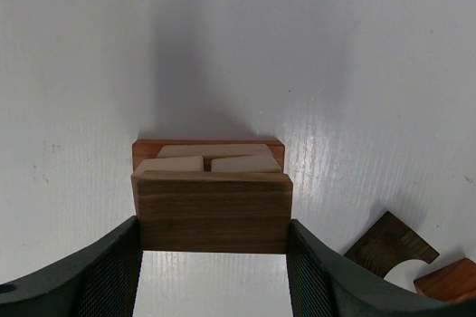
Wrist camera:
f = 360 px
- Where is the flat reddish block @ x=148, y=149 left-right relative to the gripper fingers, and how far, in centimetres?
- Left by 4.2cm
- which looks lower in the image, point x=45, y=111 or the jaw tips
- The jaw tips
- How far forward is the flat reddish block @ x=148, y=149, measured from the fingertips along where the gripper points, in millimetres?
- 63mm
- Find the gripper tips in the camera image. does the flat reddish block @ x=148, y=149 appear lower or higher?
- Higher
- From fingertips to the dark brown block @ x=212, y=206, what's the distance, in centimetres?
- 1.7cm
